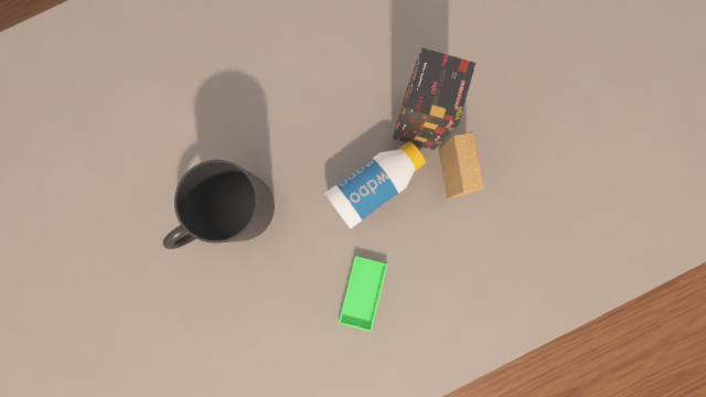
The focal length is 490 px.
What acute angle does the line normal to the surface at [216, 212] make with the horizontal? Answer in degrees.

90°

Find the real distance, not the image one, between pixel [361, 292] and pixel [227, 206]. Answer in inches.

6.9 inches

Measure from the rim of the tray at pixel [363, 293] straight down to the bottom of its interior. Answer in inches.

0.3 inches

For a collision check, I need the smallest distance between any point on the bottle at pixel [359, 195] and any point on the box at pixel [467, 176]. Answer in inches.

0.8 inches

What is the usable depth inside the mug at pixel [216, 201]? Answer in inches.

3.7 inches

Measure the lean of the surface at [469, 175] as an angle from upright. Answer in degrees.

90°

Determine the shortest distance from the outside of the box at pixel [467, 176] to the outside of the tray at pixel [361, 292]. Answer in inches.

3.9 inches

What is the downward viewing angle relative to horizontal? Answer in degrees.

86°

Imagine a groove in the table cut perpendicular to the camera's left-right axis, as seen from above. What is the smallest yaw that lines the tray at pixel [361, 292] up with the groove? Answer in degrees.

15°

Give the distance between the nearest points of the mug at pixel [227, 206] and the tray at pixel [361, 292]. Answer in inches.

4.0 inches

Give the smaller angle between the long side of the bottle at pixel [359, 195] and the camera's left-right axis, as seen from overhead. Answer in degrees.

36°

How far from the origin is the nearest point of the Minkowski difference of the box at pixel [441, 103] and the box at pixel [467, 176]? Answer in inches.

0.2 inches

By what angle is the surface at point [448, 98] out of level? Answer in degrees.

0°

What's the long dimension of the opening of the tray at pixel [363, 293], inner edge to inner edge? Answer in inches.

2.8 inches

